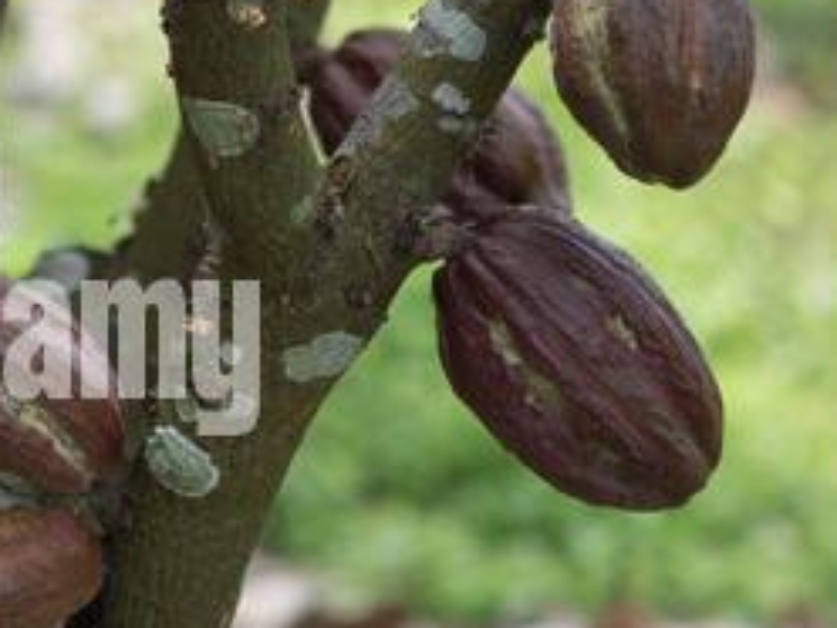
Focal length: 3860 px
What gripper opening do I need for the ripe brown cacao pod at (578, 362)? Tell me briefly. Somewhere near 0.09 m.
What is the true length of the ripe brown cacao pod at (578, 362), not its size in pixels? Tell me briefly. close to 0.14 m
